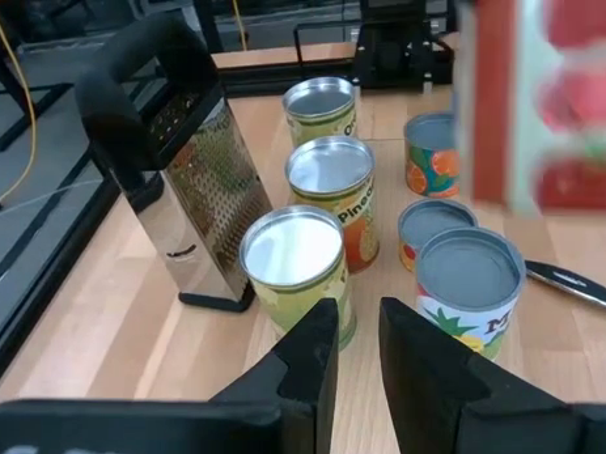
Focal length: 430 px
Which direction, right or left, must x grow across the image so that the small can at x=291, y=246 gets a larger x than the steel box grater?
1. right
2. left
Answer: 1
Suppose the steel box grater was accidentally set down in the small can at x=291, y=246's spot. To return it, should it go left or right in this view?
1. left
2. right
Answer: 1
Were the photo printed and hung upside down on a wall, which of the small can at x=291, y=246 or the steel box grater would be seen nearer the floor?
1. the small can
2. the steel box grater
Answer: 2
